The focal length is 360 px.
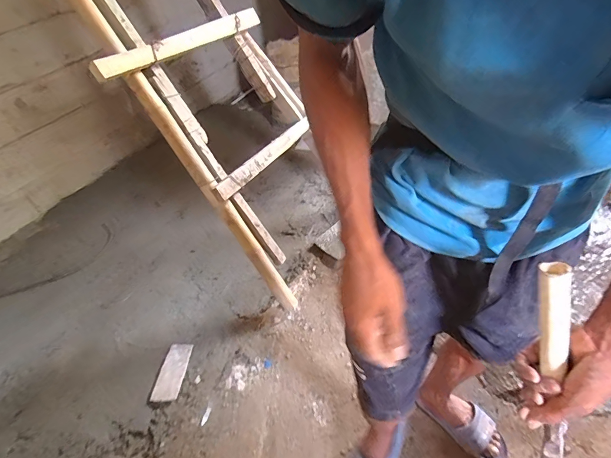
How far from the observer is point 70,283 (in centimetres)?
161.0

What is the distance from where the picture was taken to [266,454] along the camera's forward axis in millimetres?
1025

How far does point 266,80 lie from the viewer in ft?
4.794

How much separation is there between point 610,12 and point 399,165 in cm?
28.7

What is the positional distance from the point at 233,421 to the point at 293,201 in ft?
3.631

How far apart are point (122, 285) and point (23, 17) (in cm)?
134.8

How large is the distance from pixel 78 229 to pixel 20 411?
3.088 ft

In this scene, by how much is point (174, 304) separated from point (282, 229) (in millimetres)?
585

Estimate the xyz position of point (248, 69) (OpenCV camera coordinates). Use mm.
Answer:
(-227, -633, 1421)

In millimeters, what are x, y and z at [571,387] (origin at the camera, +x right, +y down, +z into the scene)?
(289, 172, 390)

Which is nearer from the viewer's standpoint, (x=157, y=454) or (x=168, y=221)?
(x=157, y=454)

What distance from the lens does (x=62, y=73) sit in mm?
1923

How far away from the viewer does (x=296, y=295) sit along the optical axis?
4.638ft

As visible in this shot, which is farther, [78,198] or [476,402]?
[78,198]

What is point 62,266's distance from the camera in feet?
5.565

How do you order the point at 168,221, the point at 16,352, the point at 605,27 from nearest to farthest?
the point at 605,27
the point at 16,352
the point at 168,221

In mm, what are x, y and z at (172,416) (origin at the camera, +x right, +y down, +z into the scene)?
(-414, 584, 1118)

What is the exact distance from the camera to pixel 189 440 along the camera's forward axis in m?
1.070

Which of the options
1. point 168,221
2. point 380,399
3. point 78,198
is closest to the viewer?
point 380,399

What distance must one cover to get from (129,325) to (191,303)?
241 mm

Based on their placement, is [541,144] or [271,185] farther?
[271,185]

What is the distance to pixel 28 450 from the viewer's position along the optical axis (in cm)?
109.6

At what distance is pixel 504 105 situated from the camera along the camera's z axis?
0.241m
